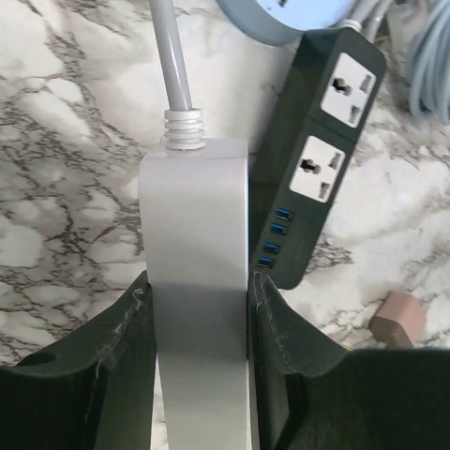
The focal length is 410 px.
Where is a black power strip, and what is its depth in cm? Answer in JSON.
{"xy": [337, 70], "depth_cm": 23.1}
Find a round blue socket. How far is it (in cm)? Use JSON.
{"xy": [274, 21], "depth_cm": 23.8}
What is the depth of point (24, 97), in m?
0.194
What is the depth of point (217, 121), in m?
0.256
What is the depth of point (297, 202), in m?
0.247
